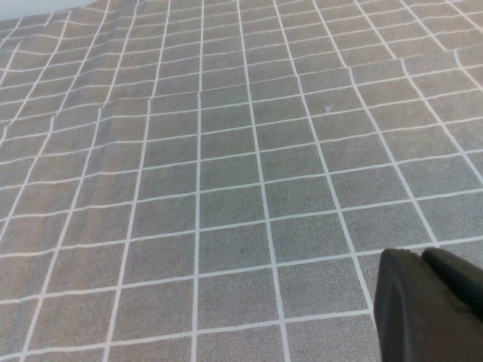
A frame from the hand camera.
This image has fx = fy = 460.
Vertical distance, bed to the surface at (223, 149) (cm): 0
